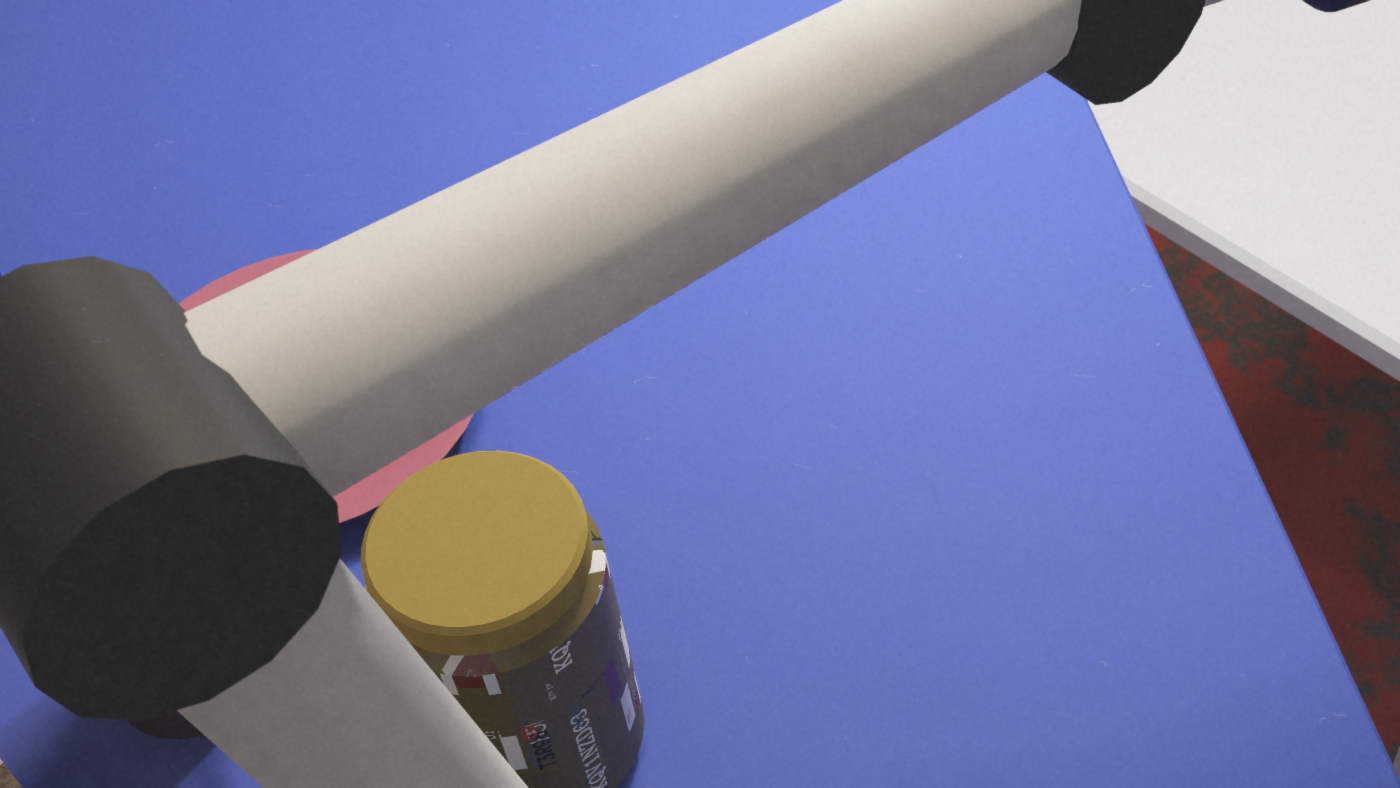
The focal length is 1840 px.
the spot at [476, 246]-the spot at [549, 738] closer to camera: the spot at [476, 246]
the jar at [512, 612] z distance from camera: 0.570 m
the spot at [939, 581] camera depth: 0.713 m
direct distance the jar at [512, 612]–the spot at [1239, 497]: 0.312 m
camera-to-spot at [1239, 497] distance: 0.724 m
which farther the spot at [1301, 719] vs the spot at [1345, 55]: the spot at [1345, 55]
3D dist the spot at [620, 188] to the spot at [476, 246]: 0.038 m
